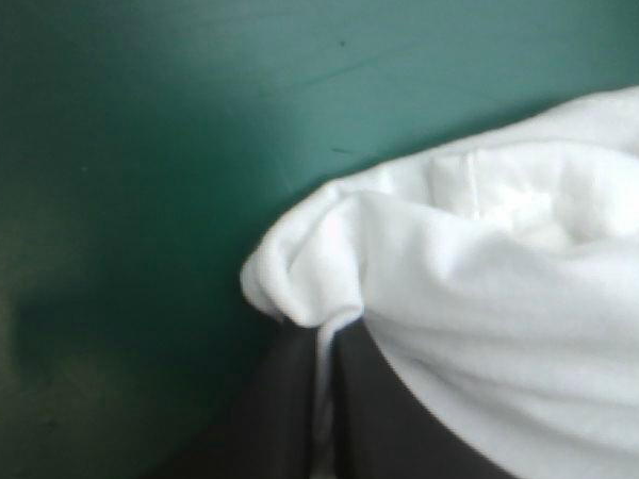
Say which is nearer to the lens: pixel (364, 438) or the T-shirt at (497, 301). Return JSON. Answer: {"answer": "pixel (364, 438)"}
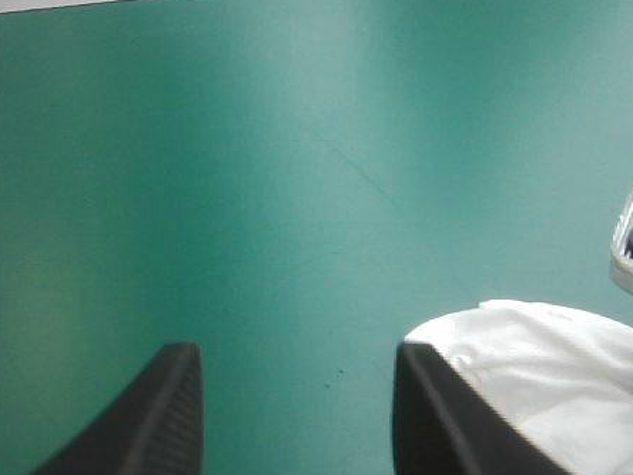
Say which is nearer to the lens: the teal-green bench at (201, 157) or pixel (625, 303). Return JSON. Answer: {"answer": "pixel (625, 303)"}
